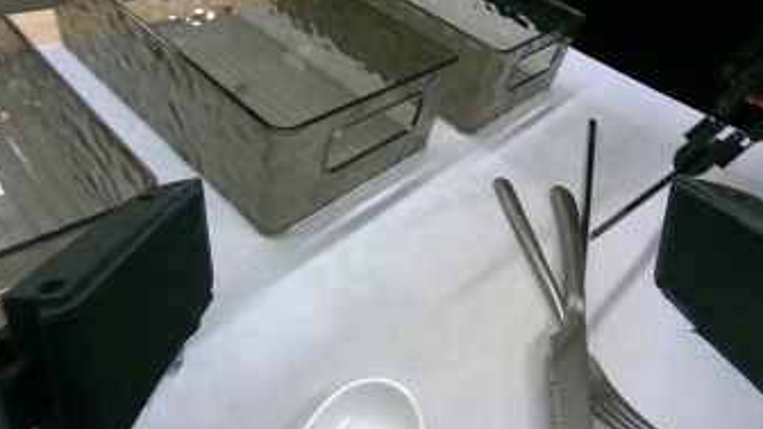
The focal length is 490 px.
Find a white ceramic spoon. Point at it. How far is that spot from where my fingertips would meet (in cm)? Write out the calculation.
Where the fingertips would meet: at (436, 194), depth ≈ 11.4 cm
White ceramic spoon: at (373, 407), depth ≈ 21.5 cm
Ahead = object depth - fingertip depth = 21.5 - 11.4 = 10.1 cm
Right of the fingertips ≈ -1.9 cm
Down from the fingertips ≈ 10.0 cm
Total distance = √(ahead² + right² + down²) = √(10.1² + (-1.9)² + 10.0²) = 14.3 cm
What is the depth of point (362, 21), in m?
0.369
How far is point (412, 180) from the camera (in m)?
0.339
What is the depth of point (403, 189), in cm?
32.9
